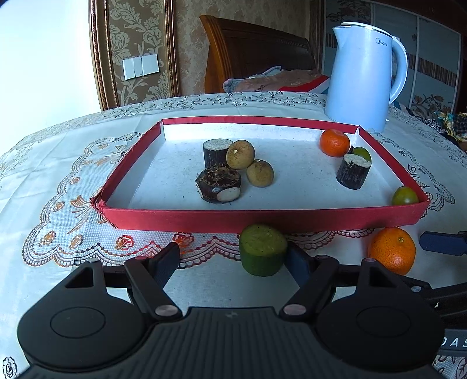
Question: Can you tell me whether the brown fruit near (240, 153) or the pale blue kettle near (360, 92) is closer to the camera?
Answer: The brown fruit

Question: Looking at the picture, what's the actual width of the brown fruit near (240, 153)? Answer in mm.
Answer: 28 mm

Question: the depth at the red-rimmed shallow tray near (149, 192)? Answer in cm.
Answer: 22 cm

